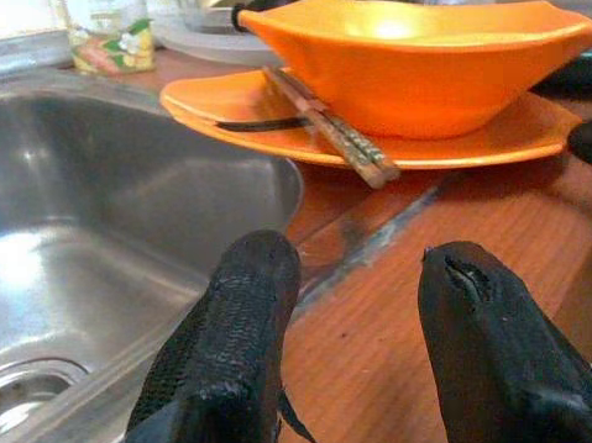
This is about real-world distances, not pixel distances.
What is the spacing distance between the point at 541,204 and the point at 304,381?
0.14 m

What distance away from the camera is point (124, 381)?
14.0cm

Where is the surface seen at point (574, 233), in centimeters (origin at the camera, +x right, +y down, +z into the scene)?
(11.4, 0.5, 20.2)

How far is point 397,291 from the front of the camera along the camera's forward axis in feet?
0.57

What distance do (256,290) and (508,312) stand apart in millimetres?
37

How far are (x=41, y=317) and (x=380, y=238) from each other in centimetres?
33.8

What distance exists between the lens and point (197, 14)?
590 millimetres

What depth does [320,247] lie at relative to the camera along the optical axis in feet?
0.64

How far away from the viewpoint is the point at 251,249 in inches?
3.58

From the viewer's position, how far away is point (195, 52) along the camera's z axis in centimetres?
51.6

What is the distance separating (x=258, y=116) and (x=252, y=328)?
0.782 ft

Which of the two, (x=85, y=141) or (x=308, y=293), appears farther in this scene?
(x=85, y=141)

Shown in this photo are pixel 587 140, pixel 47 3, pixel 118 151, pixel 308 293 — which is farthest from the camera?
pixel 47 3

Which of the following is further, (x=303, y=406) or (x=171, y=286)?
(x=171, y=286)

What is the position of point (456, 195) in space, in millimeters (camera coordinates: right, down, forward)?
(75, -12, 231)

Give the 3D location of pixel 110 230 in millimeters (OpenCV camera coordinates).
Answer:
(-173, 8, 469)

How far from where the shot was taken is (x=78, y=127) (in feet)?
1.41

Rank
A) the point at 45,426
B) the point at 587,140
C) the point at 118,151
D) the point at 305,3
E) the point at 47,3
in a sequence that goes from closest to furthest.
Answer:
the point at 45,426 < the point at 587,140 < the point at 305,3 < the point at 118,151 < the point at 47,3

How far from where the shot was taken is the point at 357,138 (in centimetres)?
21.6

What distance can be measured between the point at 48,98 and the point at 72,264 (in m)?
0.15

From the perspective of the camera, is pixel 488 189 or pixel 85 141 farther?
pixel 85 141

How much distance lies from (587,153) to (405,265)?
3.79 inches

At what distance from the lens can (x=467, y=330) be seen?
0.240 feet
